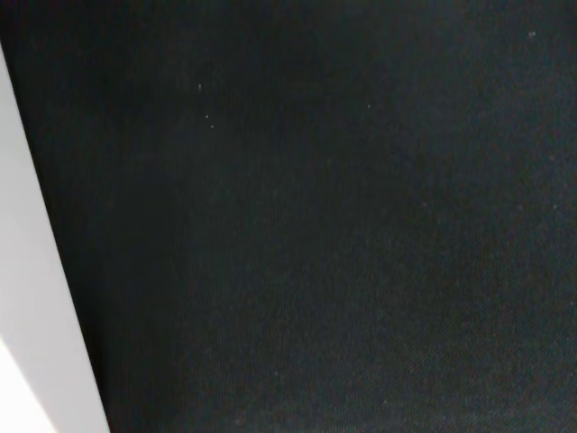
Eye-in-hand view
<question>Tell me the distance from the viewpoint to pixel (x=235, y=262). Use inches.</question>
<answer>Somewhere near 6.2 in.</answer>
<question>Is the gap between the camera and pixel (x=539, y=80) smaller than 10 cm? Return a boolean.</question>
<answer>false</answer>
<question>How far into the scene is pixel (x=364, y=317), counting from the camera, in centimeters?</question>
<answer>Around 15.2 cm.</answer>
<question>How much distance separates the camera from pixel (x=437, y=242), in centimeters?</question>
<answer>Estimated at 15.5 cm.</answer>
